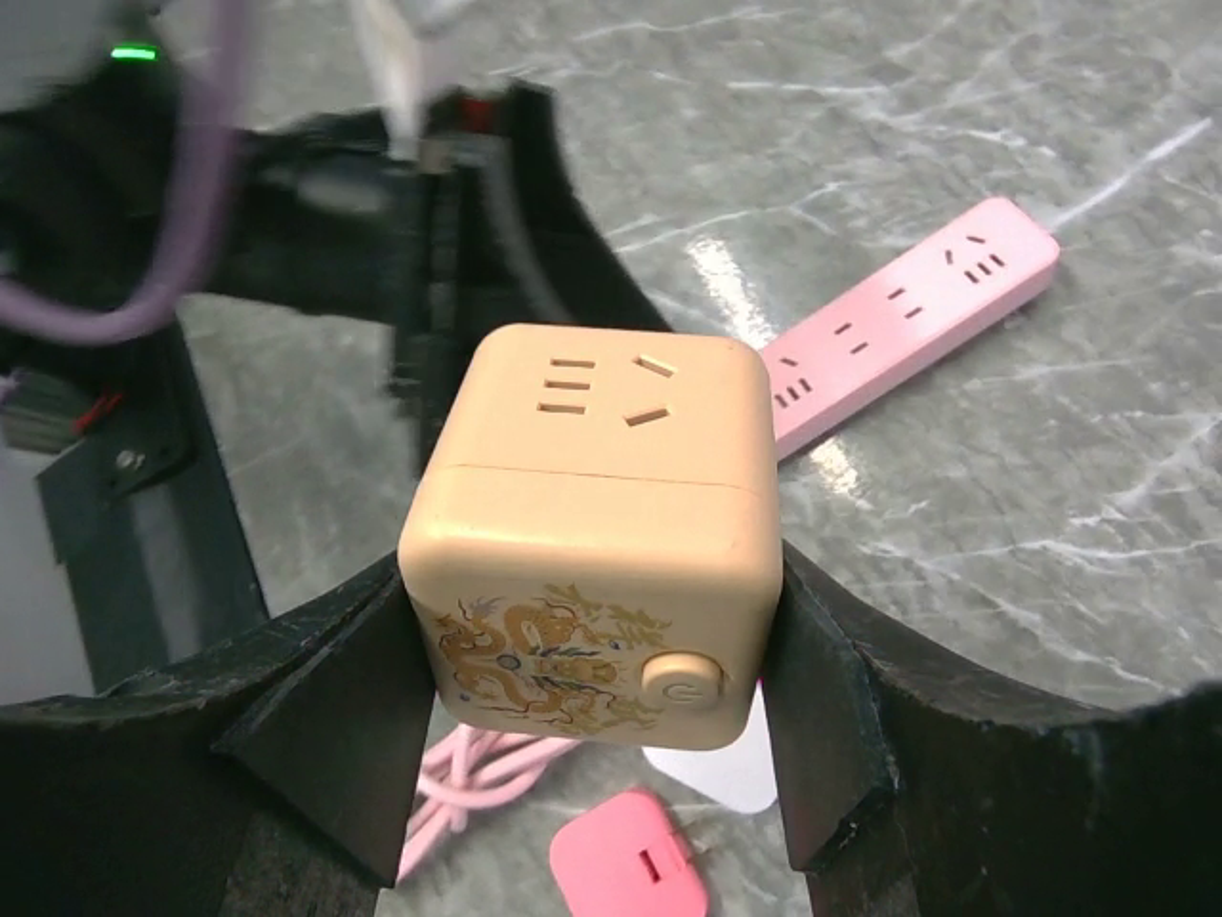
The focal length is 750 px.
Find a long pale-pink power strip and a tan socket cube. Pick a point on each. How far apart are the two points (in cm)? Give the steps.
Long pale-pink power strip: at (990, 258), depth ≈ 32.7 cm
Tan socket cube: at (592, 543), depth ≈ 10.4 cm
Gap in the image plane ≈ 19.1 cm
Depth gap = 32.7 - 10.4 = 22.3 cm
Total distance = √(gap in the image plane² + depth gap²) = √(19.1² + 22.3²) = 29.4 cm
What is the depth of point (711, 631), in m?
0.109
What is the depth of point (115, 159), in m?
0.184
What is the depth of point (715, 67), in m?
0.415
